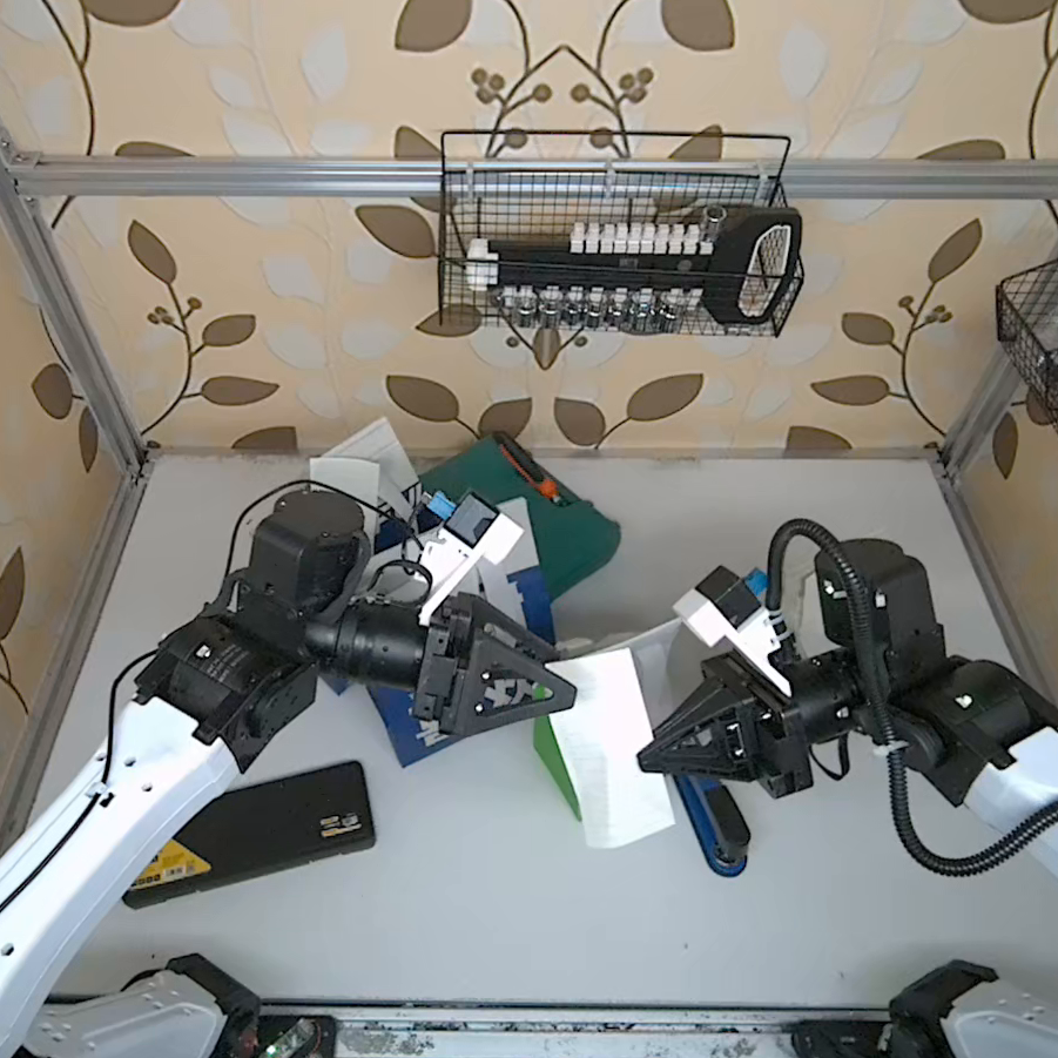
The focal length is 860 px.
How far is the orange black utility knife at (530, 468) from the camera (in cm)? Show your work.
Physical size ~ 13.0 cm
Endpoints: (495, 433), (565, 504)
Size in pixels = sqrt((565 - 495)**2 + (504 - 433)**2) = 100 px
Depth = focal length * physical size / size in pixels = 860 * 13.0 / 100 = 111.8 cm
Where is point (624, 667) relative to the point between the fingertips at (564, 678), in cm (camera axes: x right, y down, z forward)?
4.1, -0.7, -0.1
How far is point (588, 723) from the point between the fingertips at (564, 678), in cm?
4.2
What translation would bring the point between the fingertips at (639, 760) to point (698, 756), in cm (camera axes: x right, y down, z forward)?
4.3, 0.0, 0.9
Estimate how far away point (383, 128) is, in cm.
91.3
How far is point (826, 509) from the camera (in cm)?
121.5
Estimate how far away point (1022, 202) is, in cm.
97.1
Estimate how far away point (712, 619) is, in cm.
56.9
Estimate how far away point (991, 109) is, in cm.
89.4
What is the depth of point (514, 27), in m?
0.836
